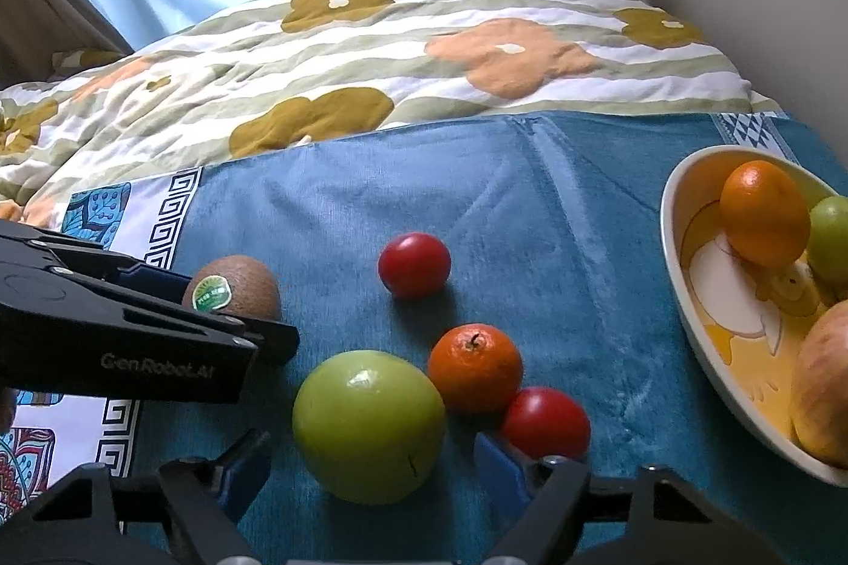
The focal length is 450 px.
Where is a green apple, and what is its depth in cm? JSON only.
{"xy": [368, 418], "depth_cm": 12.2}
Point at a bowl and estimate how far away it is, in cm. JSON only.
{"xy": [746, 317], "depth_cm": 16.8}
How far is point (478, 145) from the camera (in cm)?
26.2
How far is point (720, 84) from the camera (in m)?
0.498
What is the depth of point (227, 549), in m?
0.063
